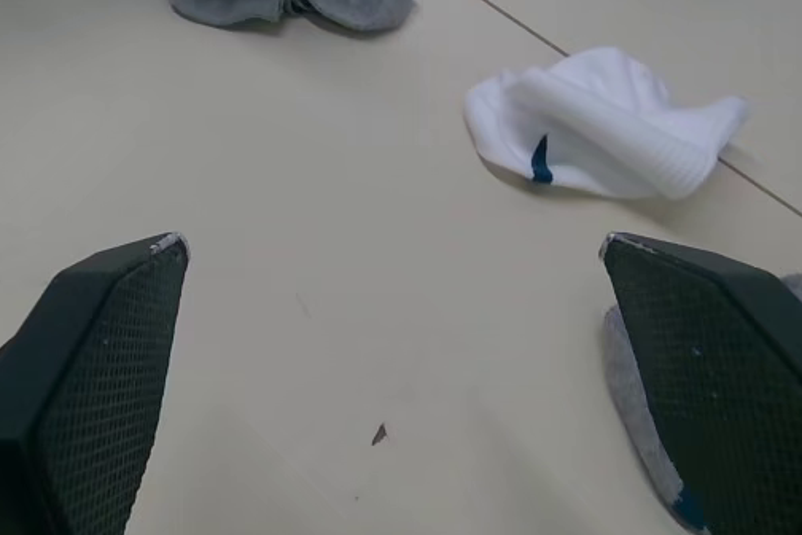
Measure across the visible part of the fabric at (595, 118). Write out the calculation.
Actual span ≈ 11.3 cm
Opposite edges: (468, 94), (726, 144)
Apparent span = √((726 − 468)² + (144 − 94)²) = 263 px
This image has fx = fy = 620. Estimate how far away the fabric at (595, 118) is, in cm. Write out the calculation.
Distance from the camera = focal length × actual span ÷ apparent span = 620 × 11.3 ÷ 263 = 26.6 cm
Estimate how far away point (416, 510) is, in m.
0.163
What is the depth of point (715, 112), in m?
0.282
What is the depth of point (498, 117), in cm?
28.3
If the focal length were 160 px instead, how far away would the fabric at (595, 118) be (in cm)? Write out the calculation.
Distance from the camera = focal length × actual span ÷ apparent span = 160 × 11.3 ÷ 263 = 6.9 cm
